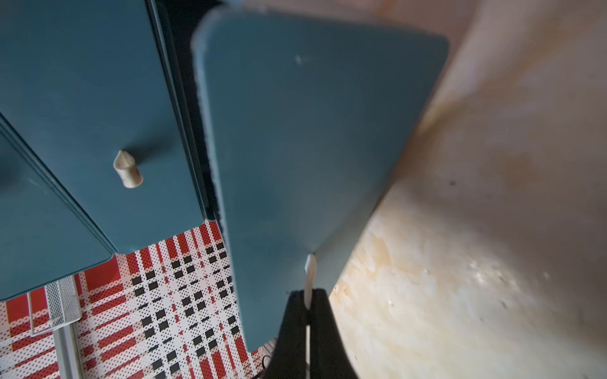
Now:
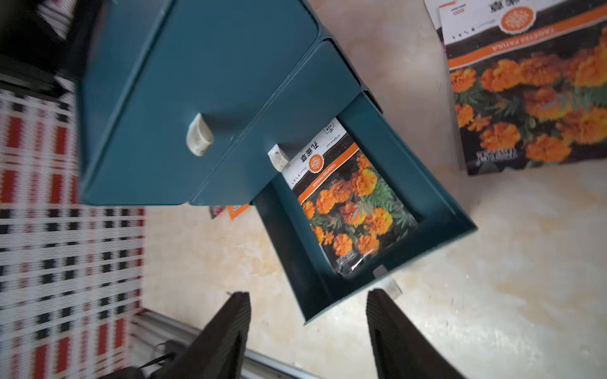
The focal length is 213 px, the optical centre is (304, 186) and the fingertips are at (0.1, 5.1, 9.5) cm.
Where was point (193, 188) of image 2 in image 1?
[98, 242]
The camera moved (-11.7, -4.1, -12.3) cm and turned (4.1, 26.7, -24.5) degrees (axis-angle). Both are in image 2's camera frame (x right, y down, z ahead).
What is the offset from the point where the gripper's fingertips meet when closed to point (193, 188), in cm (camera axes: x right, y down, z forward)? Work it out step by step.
In image 1: (98, 242)
Lens distortion: small
Without the rotation = (98, 242) rotated by (-4.1, -26.7, 24.5) degrees = (-336, 94)
Parallax in x = -336 - 193 = -529 px
Pixels from centre = -336 - 304 = -640 px
Depth = (focal length * move right - pixels from centre * move ahead) / parallax = (213 * (-11.7) - (-640) * (-12.3)) / (-529) = (-2492.1 - 7872) / (-529) = -10364.1 / (-529) = 19.6 cm
Right of the camera = (x - centre x) * depth / focal length = (193 - 304) * 19.6 / 213 = -10.2 cm
Down from the camera = (y - centre y) * depth / focal length = (188 - 186) * 19.6 / 213 = 0.2 cm
Offset = (right, down, depth) - fingertips = (-10.2, 0.2, 19.6) - (0.1, 5.1, 9.5) = (-10.3, -4.9, 10.1) cm
Would the fingertips close on that exact spot? no
